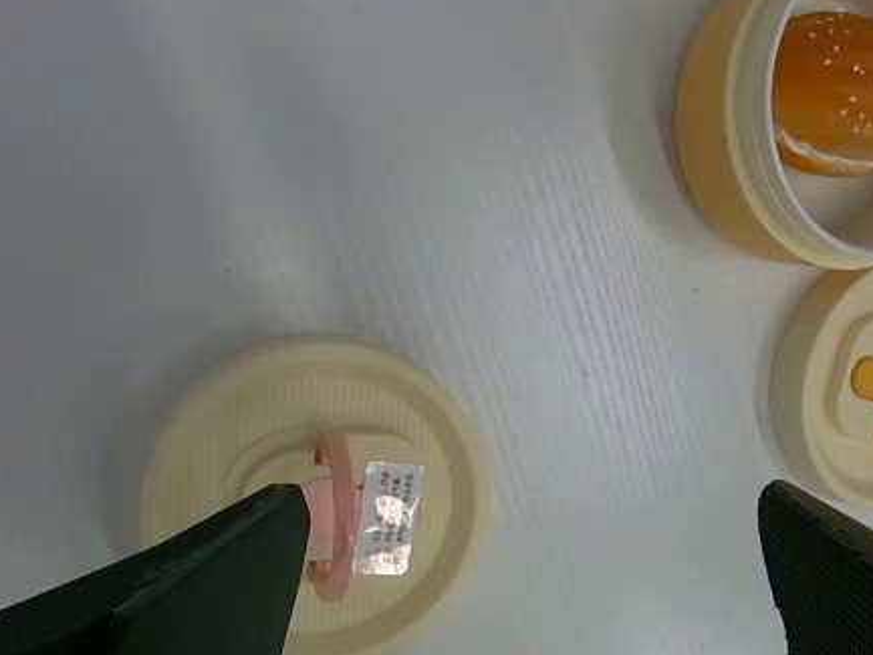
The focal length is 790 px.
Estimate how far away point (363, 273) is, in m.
0.267
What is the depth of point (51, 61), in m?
0.224
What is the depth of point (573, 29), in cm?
28.0
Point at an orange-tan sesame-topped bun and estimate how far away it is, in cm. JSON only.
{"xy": [861, 87], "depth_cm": 26.3}
